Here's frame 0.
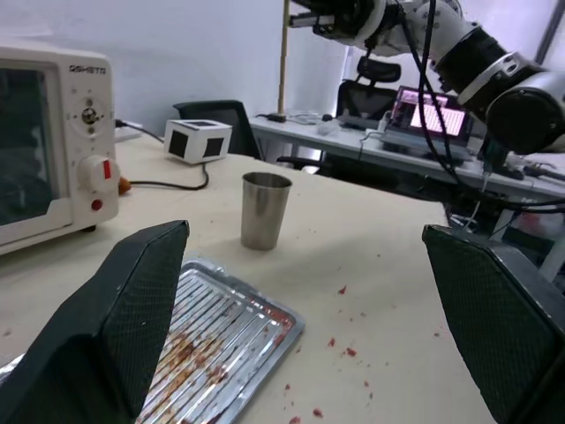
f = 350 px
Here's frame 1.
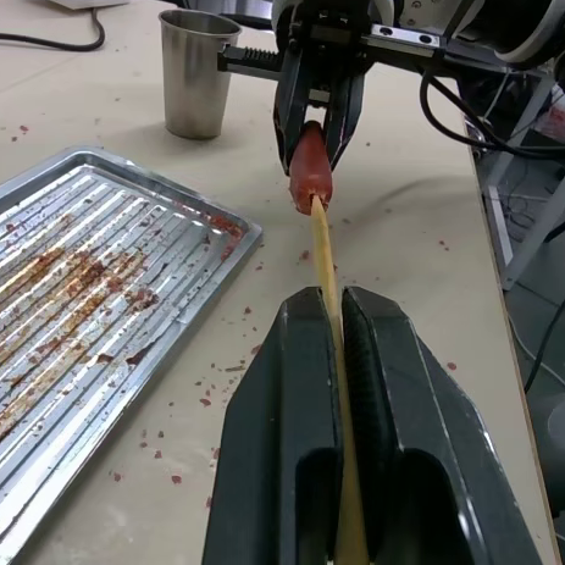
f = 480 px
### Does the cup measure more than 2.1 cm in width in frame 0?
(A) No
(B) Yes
B

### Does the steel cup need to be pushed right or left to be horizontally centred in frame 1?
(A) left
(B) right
B

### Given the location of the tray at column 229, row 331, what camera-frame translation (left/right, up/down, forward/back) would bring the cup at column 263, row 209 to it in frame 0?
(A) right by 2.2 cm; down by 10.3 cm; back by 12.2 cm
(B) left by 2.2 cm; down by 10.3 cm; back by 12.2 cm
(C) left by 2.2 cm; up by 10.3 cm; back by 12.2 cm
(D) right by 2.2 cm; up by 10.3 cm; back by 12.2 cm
B

